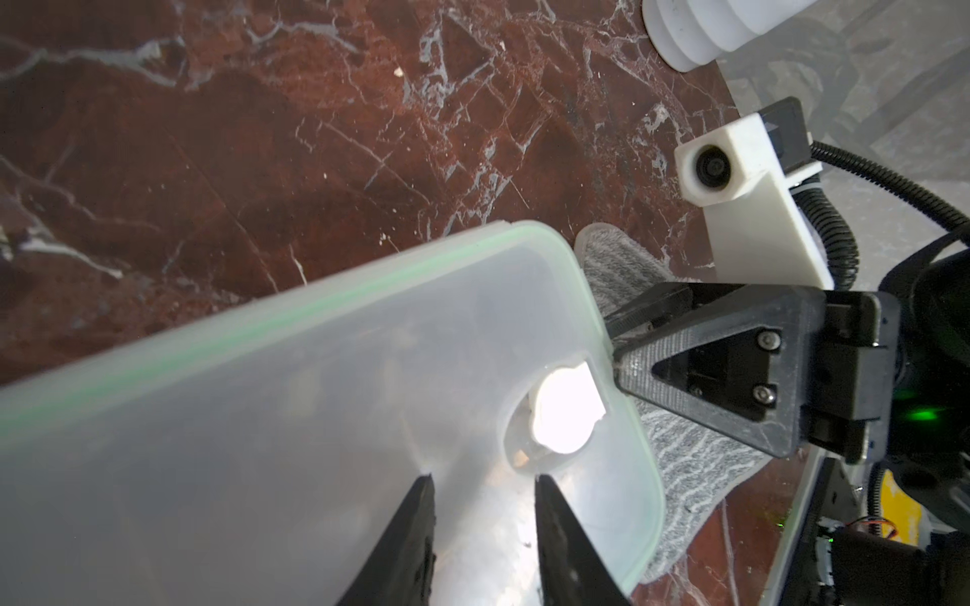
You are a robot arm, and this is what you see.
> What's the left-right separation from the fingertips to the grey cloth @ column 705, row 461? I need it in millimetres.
179 millimetres right
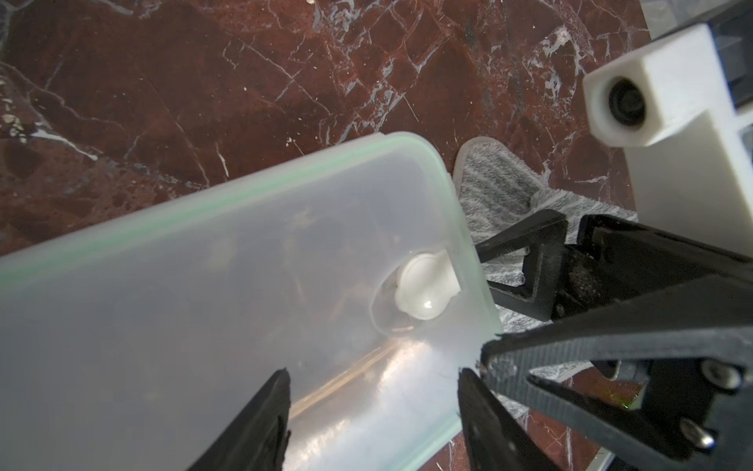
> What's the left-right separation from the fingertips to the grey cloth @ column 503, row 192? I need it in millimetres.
113 millimetres right
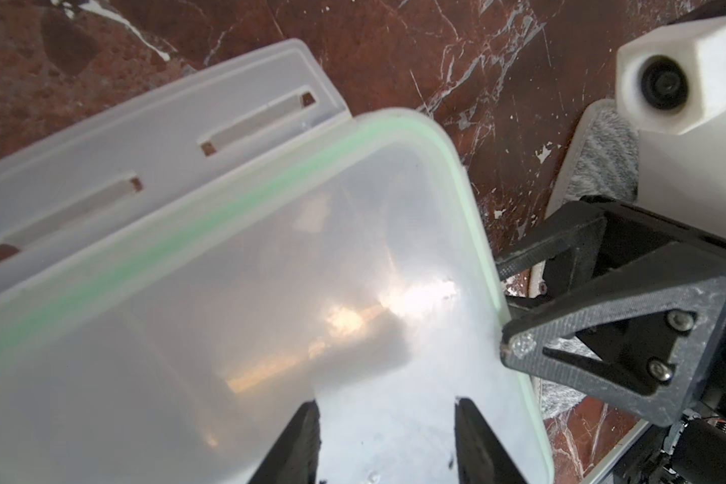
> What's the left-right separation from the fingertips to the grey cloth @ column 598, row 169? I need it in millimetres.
150 millimetres right
